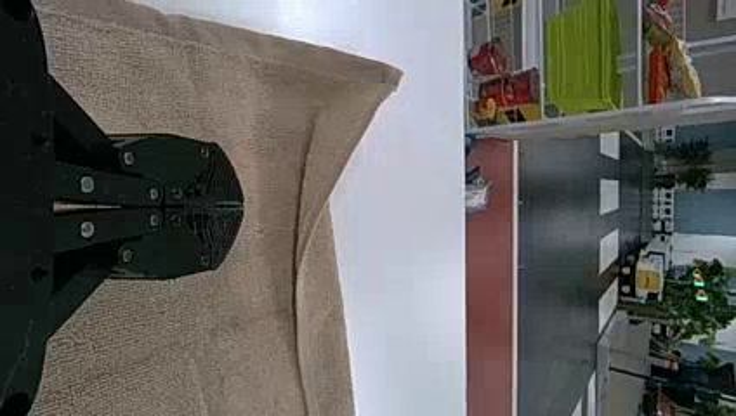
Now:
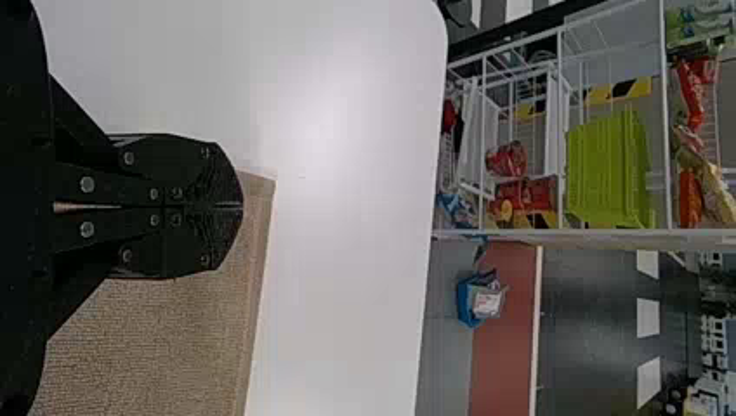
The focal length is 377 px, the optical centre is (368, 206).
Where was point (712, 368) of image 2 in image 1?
[660, 232]
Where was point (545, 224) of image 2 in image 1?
[523, 118]
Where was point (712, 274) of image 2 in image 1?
[665, 150]
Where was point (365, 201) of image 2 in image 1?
[417, 105]
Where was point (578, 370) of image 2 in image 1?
[552, 248]
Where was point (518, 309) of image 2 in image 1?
[499, 201]
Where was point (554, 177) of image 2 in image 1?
[534, 70]
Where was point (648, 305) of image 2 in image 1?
[609, 185]
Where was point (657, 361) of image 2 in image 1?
[616, 232]
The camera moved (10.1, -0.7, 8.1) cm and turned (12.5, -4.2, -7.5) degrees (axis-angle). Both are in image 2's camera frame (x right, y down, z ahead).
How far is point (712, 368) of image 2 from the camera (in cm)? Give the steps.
Same point in image 1: (660, 232)
Lens distortion: small
Without the rotation = (660, 232) rotated by (-12.5, 4.2, 7.5) degrees = (712, 367)
Parallax in y = 367 - 368 = -1 px, too small to triangulate
Estimated depth ≈ 1116.1 cm
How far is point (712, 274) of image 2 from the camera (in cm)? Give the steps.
Same point in image 1: (665, 150)
Lens distortion: small
Without the rotation = (665, 150) rotated by (-12.5, 4.2, 7.5) degrees = (713, 275)
Parallax in x = 713 - 712 = 1 px, too small to triangulate
Estimated depth ≈ 1119.7 cm
